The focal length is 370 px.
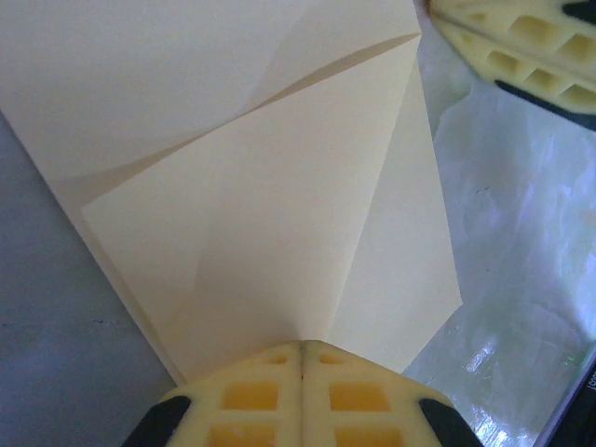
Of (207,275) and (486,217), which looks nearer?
(207,275)

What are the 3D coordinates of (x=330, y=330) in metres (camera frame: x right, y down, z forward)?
(0.009, 0.029, 0.101)

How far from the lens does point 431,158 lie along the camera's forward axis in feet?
0.387

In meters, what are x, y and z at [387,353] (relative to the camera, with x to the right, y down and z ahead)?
(0.029, 0.042, 0.118)

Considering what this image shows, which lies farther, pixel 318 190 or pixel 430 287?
pixel 430 287

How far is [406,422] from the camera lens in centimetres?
5.8

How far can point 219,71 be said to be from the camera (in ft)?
0.236

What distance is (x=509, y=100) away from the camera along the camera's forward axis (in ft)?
0.473

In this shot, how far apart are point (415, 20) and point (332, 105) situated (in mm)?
41

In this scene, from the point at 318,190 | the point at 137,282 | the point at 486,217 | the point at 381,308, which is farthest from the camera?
the point at 486,217

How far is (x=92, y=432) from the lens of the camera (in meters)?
0.067

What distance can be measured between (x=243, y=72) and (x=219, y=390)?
0.063 m

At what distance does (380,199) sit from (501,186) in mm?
75

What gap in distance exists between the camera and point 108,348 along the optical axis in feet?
0.219

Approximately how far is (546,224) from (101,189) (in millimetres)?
202

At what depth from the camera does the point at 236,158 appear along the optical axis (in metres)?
0.077

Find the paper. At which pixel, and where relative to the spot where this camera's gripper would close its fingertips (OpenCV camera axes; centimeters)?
(262, 186), offset (-0.9, -3.8, -1.4)

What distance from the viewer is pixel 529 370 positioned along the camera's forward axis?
0.200 metres
